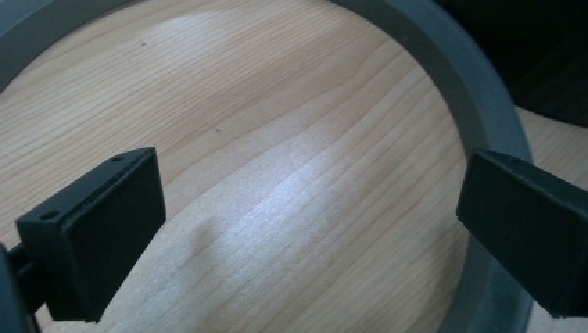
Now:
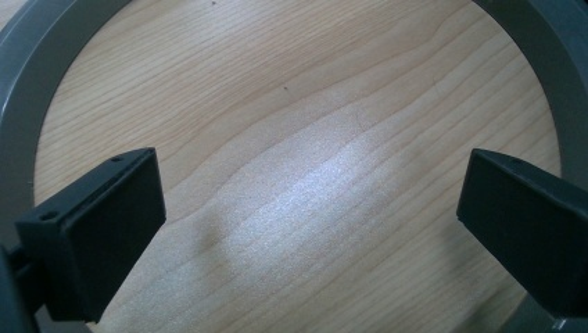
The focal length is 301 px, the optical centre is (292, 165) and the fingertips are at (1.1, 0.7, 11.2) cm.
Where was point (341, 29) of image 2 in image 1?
[272, 68]
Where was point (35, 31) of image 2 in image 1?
out of view
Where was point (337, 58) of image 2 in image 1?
[269, 97]
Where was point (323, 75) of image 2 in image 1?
[255, 115]
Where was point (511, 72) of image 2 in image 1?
[426, 104]
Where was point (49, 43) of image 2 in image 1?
out of view
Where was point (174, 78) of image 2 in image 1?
[101, 124]
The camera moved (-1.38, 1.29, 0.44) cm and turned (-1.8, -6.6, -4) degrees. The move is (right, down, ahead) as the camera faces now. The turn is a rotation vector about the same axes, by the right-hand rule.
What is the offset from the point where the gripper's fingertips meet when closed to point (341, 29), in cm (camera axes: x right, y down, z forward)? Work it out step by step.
Same point in image 1: (272, 68)
Lens distortion: small
Corrected for the turn = (272, 68) rotated by (1.8, 6.6, 4) degrees = (314, 57)
Shift in y = 57 - 29 = 28 px
Pixels from centre = 57 - 165 = -108 px
Depth = (focal length * move down - pixels from centre * move ahead) / shift = (301 * 1.29 - (-108) * 0.44) / 28 = (388.29 - (-47.52)) / 28 = 435.81 / 28 = 15.6 cm
Right of the camera = (x - centre x) * depth / focal length = (341 - 292) * 15.6 / 301 = 2.5 cm
Down from the camera = (y - centre y) * depth / focal length = (29 - 165) * 15.6 / 301 = -7.0 cm
Offset = (right, down, depth) - fingertips = (2.5, -7.0, 15.6) - (1.1, 0.7, 11.2) = (1.4, -7.7, 4.4) cm
Would the fingertips close on that exact spot? no
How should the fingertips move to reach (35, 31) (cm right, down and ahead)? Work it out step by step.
Same point in image 1: out of view, so can't triangulate
Depth ≈ 13.2 cm
Right of the camera ≈ -11.4 cm
Down from the camera ≈ -6.0 cm
Offset = (right, down, depth) - fingertips = (-11.4, -6.0, 13.2) - (1.1, 0.7, 11.2) = (-12.5, -6.7, 2.0) cm
Would the fingertips close on that exact spot? no
